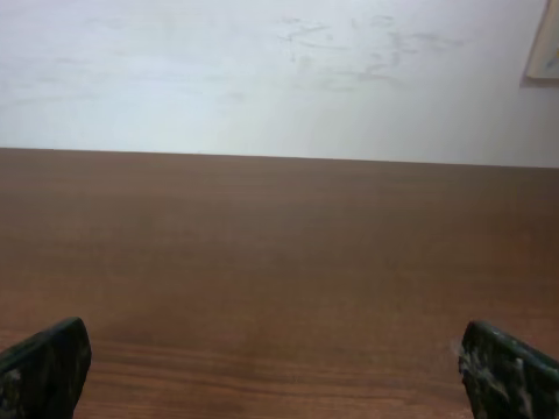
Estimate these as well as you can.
The depth at the surface at [440, 123] is 60.6 cm.
Comparing how far the surface at [209, 392] and the white wall located at [253, 70] are from the camera, the nearer is the surface at [209, 392].
Between the surface at [557, 94] and the surface at [18, 218], the more distant from the lens is the surface at [557, 94].
